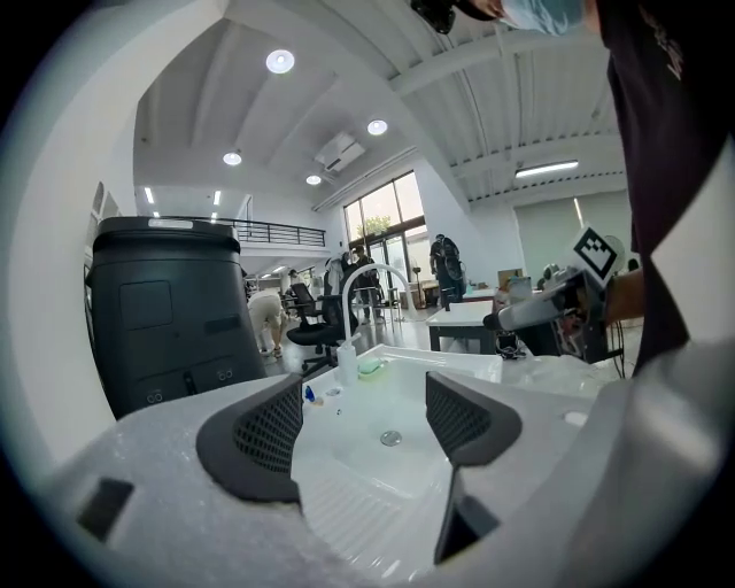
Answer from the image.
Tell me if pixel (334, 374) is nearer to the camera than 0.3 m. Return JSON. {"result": false}
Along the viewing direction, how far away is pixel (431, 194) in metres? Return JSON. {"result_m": 4.38}
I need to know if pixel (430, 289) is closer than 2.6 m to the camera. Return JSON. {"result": false}
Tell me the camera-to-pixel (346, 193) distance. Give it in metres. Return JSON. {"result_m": 5.78}
